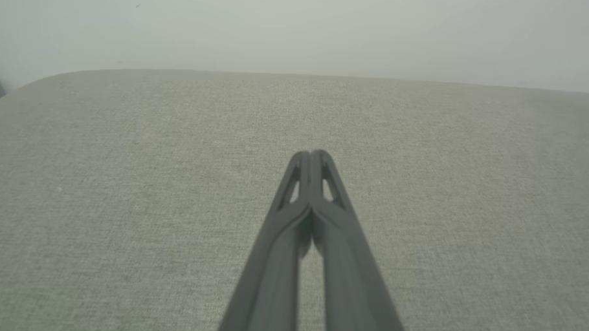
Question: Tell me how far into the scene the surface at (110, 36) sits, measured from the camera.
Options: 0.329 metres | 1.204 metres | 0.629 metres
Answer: 0.629 metres

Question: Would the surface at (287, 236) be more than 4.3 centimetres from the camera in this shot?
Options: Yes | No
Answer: Yes

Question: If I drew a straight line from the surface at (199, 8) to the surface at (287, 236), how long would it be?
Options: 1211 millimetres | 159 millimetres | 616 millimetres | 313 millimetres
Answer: 616 millimetres

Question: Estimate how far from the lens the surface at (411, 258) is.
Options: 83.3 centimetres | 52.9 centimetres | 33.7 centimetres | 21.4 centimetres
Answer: 21.4 centimetres

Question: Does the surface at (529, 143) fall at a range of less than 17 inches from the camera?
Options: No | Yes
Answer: Yes

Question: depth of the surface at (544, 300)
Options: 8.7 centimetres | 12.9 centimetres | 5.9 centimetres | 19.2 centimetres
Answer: 19.2 centimetres

